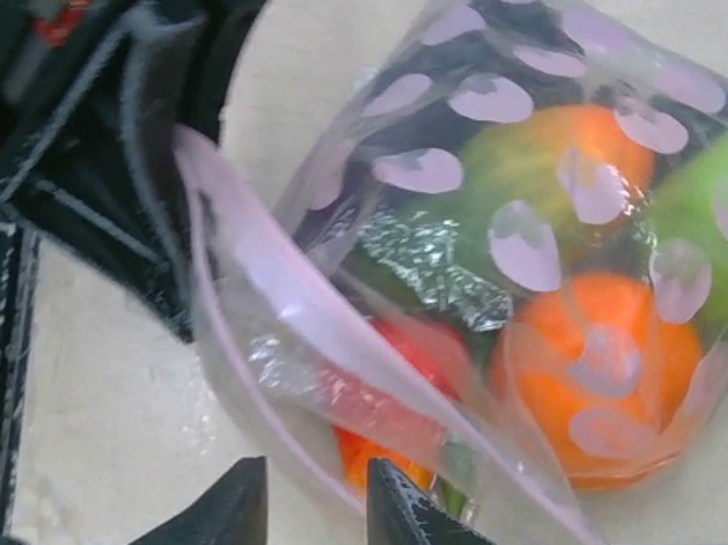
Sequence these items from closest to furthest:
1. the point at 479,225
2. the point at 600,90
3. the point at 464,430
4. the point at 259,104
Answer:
the point at 464,430, the point at 479,225, the point at 600,90, the point at 259,104

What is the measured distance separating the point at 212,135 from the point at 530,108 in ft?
0.333

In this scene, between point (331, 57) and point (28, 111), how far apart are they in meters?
0.226

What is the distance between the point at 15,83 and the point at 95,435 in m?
0.192

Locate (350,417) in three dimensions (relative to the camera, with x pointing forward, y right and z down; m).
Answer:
(0.184, -0.004, 0.038)

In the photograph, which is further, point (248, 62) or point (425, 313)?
point (248, 62)

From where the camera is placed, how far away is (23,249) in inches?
14.20

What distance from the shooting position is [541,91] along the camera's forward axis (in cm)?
23.7

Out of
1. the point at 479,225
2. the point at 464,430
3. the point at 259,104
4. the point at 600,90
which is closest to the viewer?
the point at 464,430

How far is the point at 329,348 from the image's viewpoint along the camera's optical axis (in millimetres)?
176

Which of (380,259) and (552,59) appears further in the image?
(552,59)

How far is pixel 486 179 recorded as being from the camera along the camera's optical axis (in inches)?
8.03

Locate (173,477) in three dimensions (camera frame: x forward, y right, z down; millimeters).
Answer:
(309, -86, 92)

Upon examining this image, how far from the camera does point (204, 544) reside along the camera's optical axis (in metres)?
0.091

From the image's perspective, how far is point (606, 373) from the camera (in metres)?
0.201

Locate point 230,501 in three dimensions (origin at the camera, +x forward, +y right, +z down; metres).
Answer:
(0.108, -0.021, 0.036)

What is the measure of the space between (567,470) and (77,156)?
0.596 ft

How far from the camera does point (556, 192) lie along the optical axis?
209 mm

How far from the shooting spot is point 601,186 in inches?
8.46

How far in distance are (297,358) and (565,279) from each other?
0.264 ft

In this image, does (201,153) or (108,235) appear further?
(108,235)

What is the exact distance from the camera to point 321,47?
0.388 m

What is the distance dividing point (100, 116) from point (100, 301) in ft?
0.570
